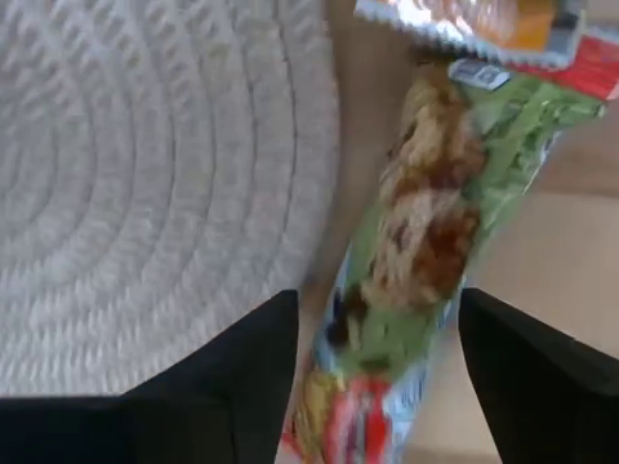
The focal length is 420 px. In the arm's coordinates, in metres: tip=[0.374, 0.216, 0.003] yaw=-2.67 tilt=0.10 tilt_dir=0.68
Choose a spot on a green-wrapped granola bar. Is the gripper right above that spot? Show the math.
Green-wrapped granola bar: pixel (427, 239)
Going straight down, the gripper lands at: (383, 303)
Gap right in the image ≈ 0.009 m
Gap up in the image ≈ 0.022 m
Image right, in the arm's axes = (cos(yaw), sin(yaw)) = (cos(-2.67), sin(-2.67)) = (-0.891, -0.454)
Image up, in the arm's axes = (-sin(yaw), cos(yaw)) = (0.454, -0.891)
Move = gap right · image right + gap up · image up = 0.009 · (-0.891, -0.454) + 0.022 · (0.454, -0.891) = (0.002, -0.024) m
New position = tip + move = (0.374, 0.216) + (0.002, -0.024) = (0.376, 0.192) m
Length of the move = √(0.002² + (-0.024)²) = 0.024 m
Lined up (within 0.02 m)? 0.024 ≥ 0.02, so no
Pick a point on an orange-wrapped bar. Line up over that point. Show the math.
Orange-wrapped bar: pixel (486, 23)
Going straight down, the gripper lands at: (383, 303)
Gap right in the image ≈ 0.018 m
Gap up in the image ≈ 0.066 m
Image right, in the arm's axes = (cos(yaw), sin(yaw)) = (cos(-2.67), sin(-2.67)) = (-0.891, -0.454)
Image up, in the arm's axes = (-sin(yaw), cos(yaw)) = (0.454, -0.891)
Move = gap right · image right + gap up · image up = 0.018 · (-0.891, -0.454) + 0.066 · (0.454, -0.891) = (0.014, -0.067) m
New position = tip + move = (0.374, 0.216) + (0.014, -0.067) = (0.388, 0.149) m
Length of the move = √(0.014² + (-0.067)²) = 0.068 m
Lined up before moving (within 0.02 m)? 0.068 ≥ 0.02, so no
